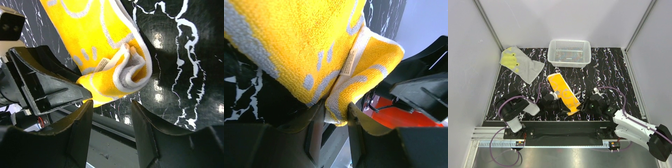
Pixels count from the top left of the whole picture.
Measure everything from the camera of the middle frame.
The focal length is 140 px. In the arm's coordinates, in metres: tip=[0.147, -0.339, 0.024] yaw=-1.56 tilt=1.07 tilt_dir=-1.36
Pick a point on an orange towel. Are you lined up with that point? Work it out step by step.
Orange towel: pixel (328, 45)
Where the gripper would land, going straight down: (327, 99)
Offset right in the picture: about 0.003 m
Offset up in the picture: about 0.064 m
Picture right, in the arm's axes = (cos(yaw), sin(yaw)) = (cos(-1.56), sin(-1.56)) = (0.011, -1.000)
Picture up, in the arm's axes = (-sin(yaw), cos(yaw)) = (1.000, 0.011)
Move = offset right * picture right + offset up * picture up = 0.003 * (0.011, -1.000) + 0.064 * (1.000, 0.011) = (0.064, -0.002) m
Target = tip + move = (0.147, -0.339) + (0.064, -0.002) = (0.211, -0.341) m
Length of the move = sqrt(0.064^2 + (-0.002)^2) = 0.064 m
Lined up (within 0.02 m)? 0.064 >= 0.02, so no
